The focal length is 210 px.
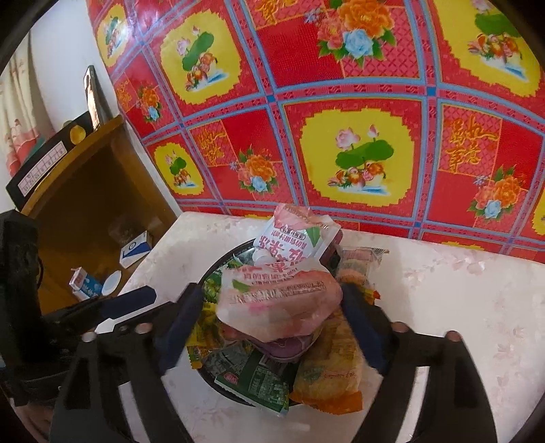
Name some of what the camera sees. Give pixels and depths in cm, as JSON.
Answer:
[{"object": "pink-and-white plastic pouch", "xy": [279, 300], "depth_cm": 10.2}]

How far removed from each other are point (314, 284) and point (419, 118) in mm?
157

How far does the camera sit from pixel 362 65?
0.384ft

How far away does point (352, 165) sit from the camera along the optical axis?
0.630ft

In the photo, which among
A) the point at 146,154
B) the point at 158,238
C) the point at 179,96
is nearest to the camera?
the point at 179,96

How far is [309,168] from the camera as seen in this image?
0.22 metres

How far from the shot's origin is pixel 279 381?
0.11 metres

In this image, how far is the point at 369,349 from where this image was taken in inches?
2.79

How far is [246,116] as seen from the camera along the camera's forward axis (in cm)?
20.3

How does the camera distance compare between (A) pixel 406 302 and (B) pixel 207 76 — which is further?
(B) pixel 207 76

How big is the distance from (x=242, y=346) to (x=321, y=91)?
22.5cm

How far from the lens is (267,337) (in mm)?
99

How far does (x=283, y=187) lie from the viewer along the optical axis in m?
0.26

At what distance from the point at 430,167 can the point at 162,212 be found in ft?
1.65

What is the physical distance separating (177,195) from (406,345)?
0.43 m

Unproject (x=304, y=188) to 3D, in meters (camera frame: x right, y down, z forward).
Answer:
(0.038, -0.047, 0.243)

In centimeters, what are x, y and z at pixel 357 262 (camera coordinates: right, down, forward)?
(6.6, 2.7, 15.4)

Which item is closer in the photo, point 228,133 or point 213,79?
point 213,79
